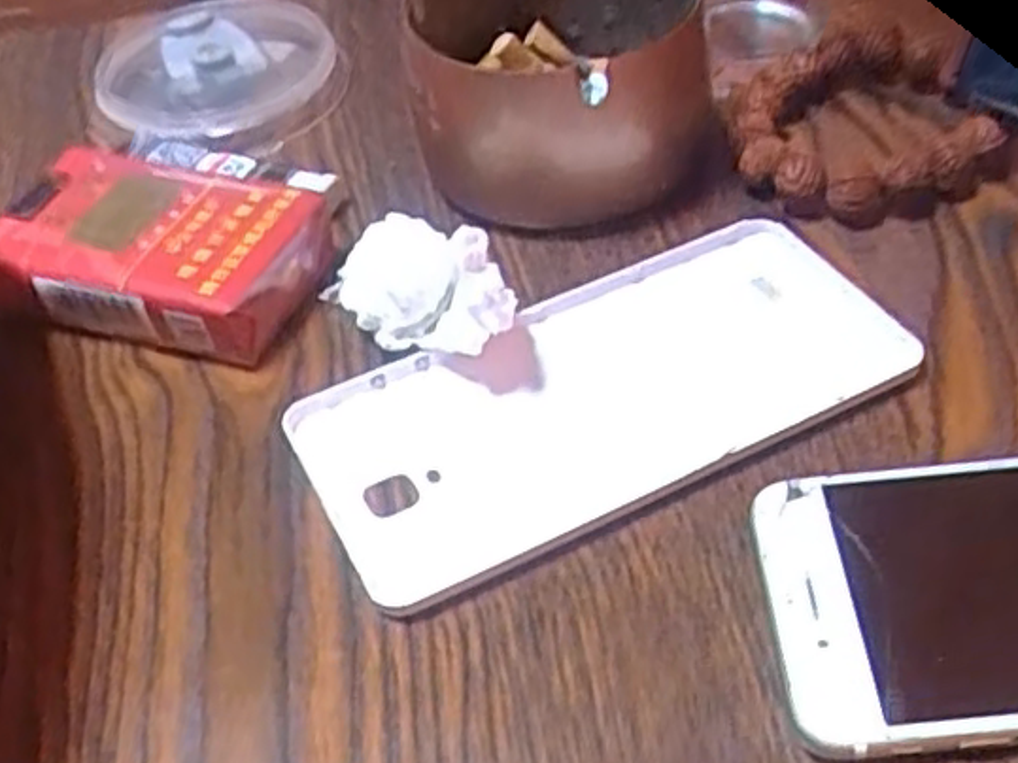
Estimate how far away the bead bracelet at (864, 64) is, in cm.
33.9
